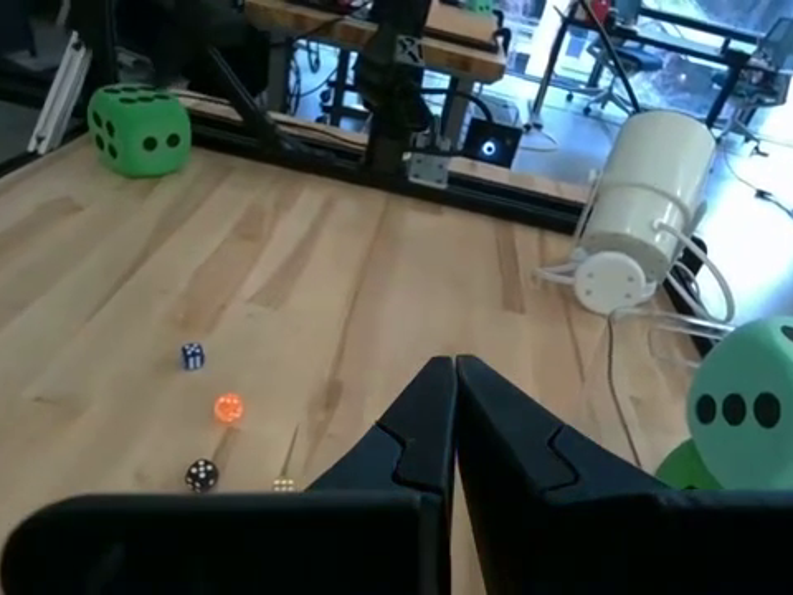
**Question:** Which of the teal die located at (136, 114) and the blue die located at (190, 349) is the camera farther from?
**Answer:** The teal die

